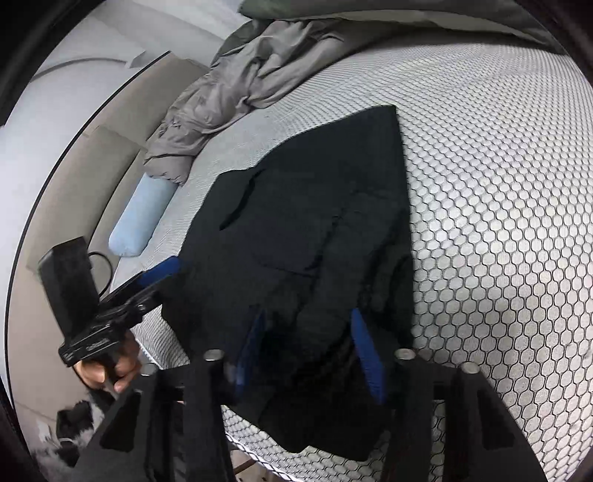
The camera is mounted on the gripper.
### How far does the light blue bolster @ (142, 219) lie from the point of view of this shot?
About 30.3 inches.

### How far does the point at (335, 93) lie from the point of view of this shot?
About 14.3 inches.

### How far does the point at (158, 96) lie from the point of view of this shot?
About 45.2 inches.

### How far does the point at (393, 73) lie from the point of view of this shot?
About 10.8 inches.

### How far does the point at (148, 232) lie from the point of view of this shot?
About 30.7 inches.

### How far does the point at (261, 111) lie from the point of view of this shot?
About 24.3 inches.

